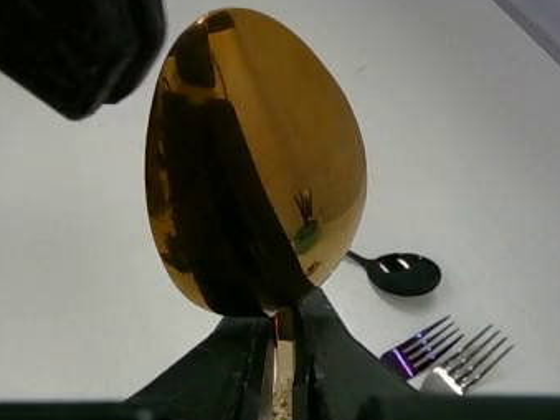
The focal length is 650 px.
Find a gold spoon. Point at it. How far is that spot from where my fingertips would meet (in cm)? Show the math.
Where the fingertips would meet: at (281, 295), depth ≈ 14.9 cm
Gold spoon: at (255, 166), depth ≈ 8.9 cm
Ahead = object depth − fingertip depth = 8.9 − 14.9 = -6.0 cm
Right of the fingertips ≈ -0.4 cm
Down from the fingertips ≈ -2.6 cm
Total distance = √(ahead² + right² + down²) = √((-6.0)² + (-0.4)² + (-2.6)²) = 6.6 cm
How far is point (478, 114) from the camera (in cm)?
59.1
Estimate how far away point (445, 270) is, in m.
0.49
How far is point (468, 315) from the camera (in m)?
0.47
